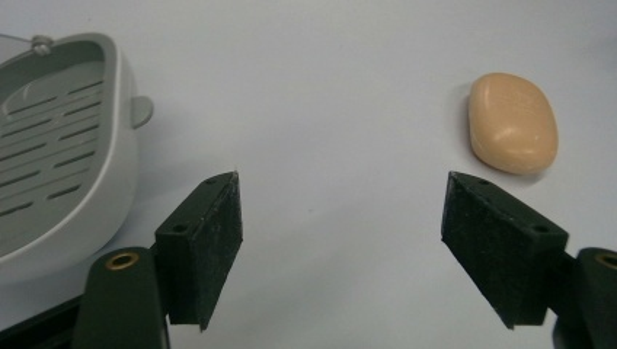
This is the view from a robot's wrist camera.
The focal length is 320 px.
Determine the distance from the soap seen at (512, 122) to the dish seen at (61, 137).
256 mm
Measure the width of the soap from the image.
58 mm
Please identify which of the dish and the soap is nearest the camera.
the dish
